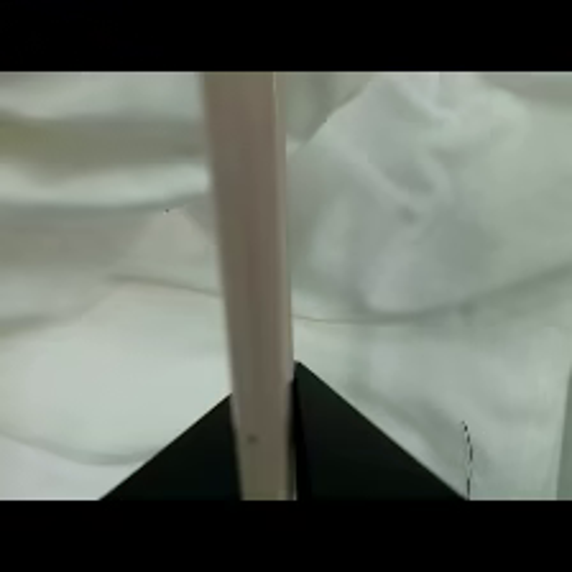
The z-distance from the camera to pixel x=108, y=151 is 28.6 cm.
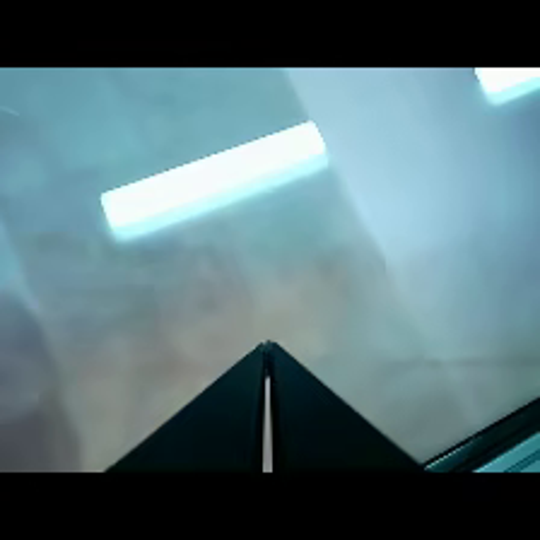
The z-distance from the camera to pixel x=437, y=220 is 60.2 cm.
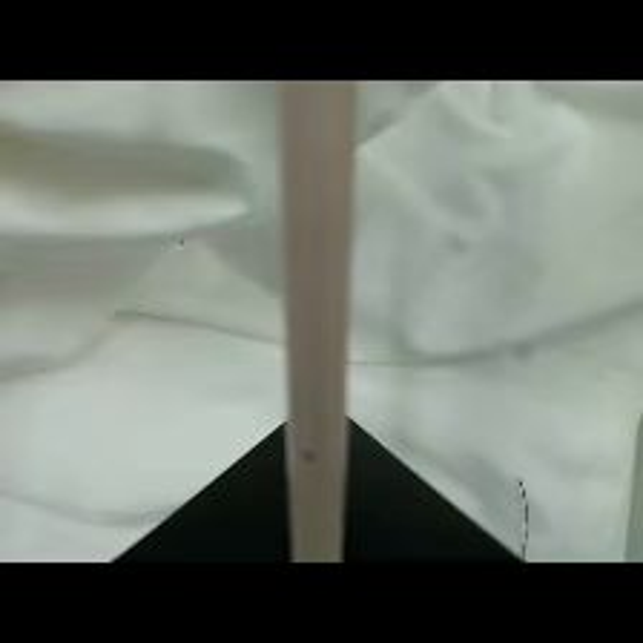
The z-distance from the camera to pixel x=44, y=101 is 26.9 cm.
